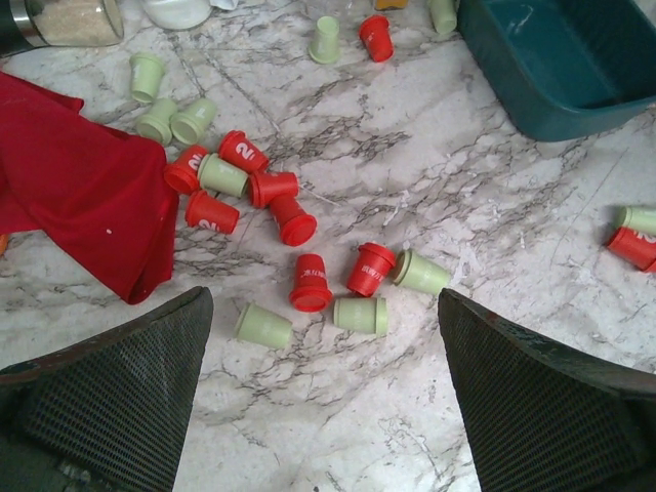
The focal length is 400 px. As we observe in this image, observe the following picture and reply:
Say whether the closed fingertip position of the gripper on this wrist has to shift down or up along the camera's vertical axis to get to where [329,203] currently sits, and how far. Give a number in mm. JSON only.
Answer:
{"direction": "up", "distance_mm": 61}

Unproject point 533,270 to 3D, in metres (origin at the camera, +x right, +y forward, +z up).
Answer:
(0.195, 0.378, -0.021)

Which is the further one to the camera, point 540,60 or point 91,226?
point 540,60

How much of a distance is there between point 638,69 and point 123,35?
1.882 ft

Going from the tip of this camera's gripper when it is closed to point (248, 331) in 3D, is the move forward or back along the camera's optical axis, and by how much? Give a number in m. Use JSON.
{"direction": "forward", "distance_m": 0.167}

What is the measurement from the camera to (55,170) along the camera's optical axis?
35.8 cm

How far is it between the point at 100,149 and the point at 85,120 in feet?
0.13

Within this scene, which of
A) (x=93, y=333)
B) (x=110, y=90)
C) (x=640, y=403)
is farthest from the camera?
(x=110, y=90)

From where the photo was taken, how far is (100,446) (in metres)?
0.08

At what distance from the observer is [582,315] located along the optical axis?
36.3 cm

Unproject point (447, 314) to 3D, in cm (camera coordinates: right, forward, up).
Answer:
(4.1, 13.8, -2.3)

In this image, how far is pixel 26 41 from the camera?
431mm

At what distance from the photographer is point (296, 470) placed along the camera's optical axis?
1.009ft

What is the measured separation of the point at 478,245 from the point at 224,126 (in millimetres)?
286

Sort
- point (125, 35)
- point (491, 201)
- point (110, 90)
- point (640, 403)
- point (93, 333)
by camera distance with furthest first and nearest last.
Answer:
point (125, 35) → point (110, 90) → point (491, 201) → point (93, 333) → point (640, 403)

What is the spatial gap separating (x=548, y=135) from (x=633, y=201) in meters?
0.11

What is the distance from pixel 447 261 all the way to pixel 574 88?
10.82 inches

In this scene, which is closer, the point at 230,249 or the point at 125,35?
the point at 230,249

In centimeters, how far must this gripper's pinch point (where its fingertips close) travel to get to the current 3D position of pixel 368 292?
19.7

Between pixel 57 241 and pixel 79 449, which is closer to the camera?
pixel 79 449

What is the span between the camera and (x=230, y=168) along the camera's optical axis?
37.3 centimetres

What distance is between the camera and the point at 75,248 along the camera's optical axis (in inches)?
14.13

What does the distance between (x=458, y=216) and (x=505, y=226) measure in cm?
4.7

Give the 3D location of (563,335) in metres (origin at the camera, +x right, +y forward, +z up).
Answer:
(0.211, 0.355, -0.079)

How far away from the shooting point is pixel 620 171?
1.392 feet

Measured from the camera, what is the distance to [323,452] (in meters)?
0.31

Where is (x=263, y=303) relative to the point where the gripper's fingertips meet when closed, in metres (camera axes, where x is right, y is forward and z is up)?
(-0.050, 0.205, -0.032)
